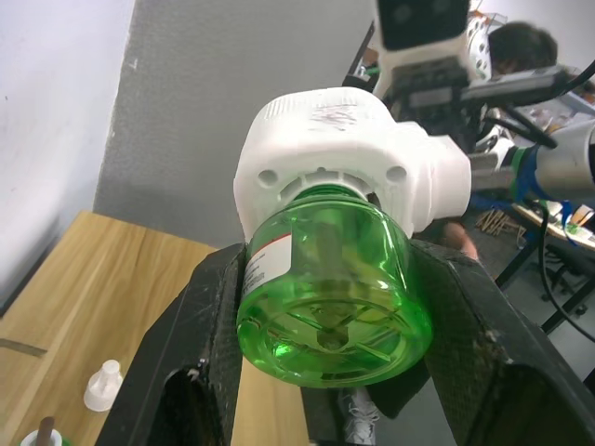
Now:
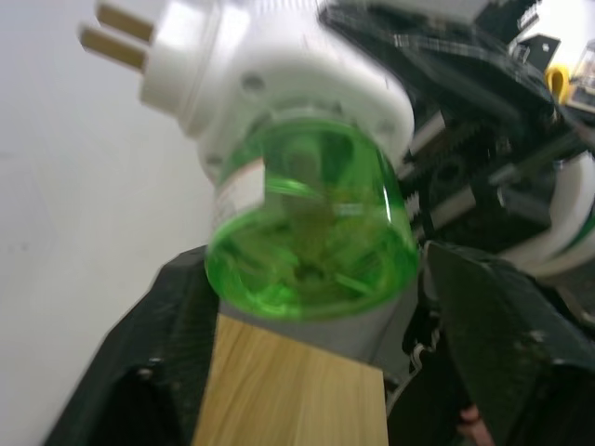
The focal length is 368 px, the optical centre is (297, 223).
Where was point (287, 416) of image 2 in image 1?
hidden
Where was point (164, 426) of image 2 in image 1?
on the gripper
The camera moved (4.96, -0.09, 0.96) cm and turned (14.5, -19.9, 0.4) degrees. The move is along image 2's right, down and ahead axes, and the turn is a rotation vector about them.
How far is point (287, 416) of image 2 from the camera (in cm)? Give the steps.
Same point in image 1: hidden, so can't triangulate
Estimated depth ≈ 39.2 cm
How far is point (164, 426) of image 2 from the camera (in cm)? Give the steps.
Same point in image 1: it moves with the camera, so can't triangulate
Estimated depth ≈ 6.2 cm
